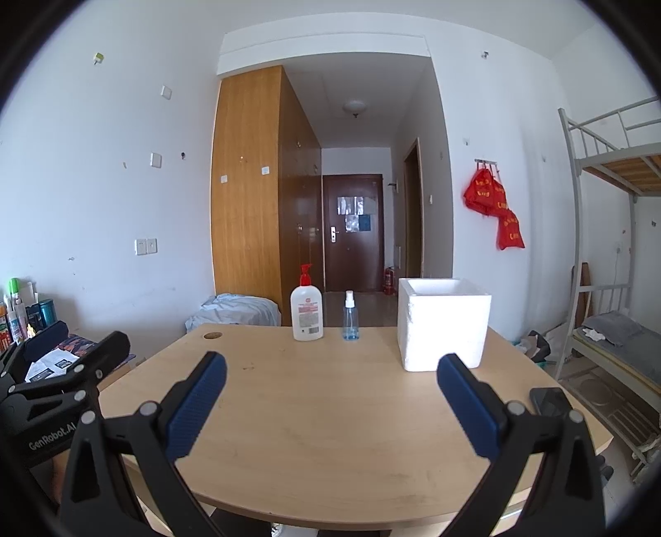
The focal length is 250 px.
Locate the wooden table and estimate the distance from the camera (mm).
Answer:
(331,405), 386 mm

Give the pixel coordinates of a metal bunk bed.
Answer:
(612, 289)

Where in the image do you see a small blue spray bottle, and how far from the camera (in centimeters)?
(350, 318), 65.1 centimeters

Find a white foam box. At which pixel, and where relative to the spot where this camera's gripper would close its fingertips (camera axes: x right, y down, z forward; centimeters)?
[442,322], offset (20.9, 4.2, 31.3)

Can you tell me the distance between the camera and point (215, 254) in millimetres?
1911

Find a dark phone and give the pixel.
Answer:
[550, 403]

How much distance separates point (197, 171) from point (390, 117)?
2470 mm

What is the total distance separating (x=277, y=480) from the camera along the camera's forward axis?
0.229m

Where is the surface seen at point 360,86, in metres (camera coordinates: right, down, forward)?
(0.299, -1.973, 2.000)

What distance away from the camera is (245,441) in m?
0.292

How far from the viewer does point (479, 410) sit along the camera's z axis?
0.068 metres

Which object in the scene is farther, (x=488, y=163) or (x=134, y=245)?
(x=488, y=163)

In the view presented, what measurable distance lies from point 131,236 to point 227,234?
0.891 m

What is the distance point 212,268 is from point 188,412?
6.789 ft

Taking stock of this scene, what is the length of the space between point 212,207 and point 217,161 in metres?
0.392

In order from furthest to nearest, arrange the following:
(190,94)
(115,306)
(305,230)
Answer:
(305,230)
(190,94)
(115,306)

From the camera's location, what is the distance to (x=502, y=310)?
166.4 centimetres

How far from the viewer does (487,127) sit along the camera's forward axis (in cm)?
141.1

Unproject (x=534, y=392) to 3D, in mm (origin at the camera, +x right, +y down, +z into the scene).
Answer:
(359, 197, 305)

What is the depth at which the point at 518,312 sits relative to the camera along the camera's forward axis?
1650 millimetres

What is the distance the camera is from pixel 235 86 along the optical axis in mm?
1624

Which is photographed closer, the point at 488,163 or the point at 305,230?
the point at 488,163
